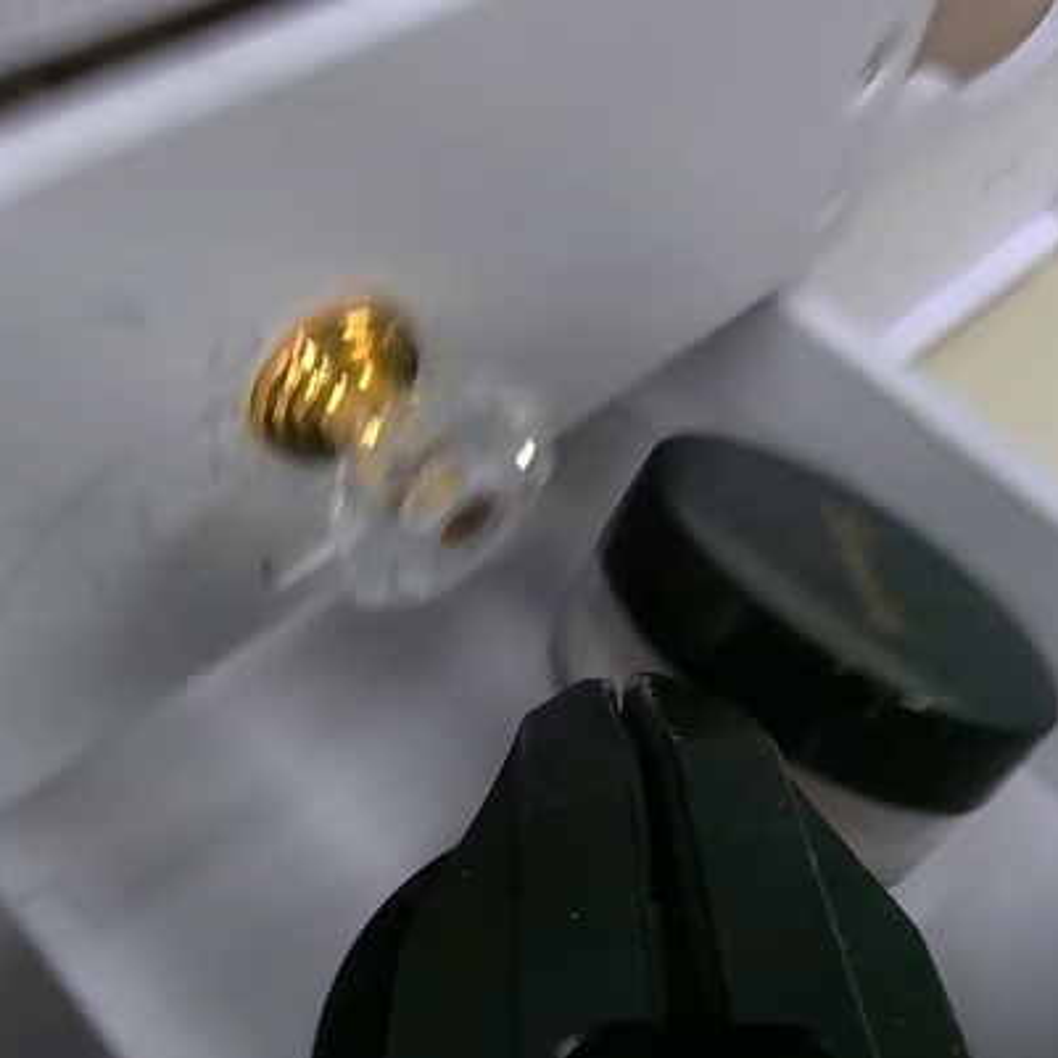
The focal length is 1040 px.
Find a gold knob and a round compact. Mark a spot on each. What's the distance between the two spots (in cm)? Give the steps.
Gold knob: at (328, 383), depth ≈ 7.8 cm
Round compact: at (745, 579), depth ≈ 10.0 cm
Difference across the image ≈ 3.9 cm
Depth difference = 10.0 - 7.8 = 2.2 cm
Distance = √(difference across the image² + depth difference²) = √(3.9² + 2.2²) = 4.5 cm
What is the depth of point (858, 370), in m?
0.130
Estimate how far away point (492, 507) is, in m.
0.084
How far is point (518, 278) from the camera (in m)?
0.091
